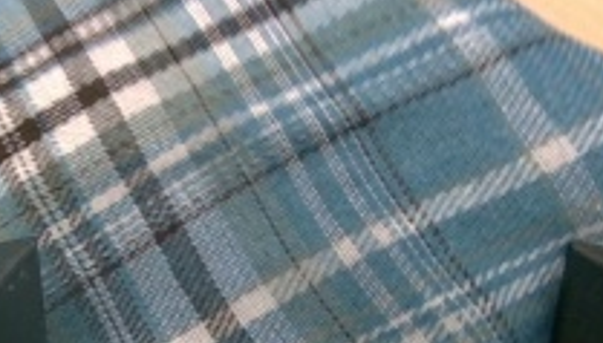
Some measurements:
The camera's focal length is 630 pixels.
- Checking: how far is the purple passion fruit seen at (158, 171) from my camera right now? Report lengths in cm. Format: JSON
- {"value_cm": null}
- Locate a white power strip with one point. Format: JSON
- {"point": null}
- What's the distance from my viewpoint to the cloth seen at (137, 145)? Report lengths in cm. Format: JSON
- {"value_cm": 9.8}
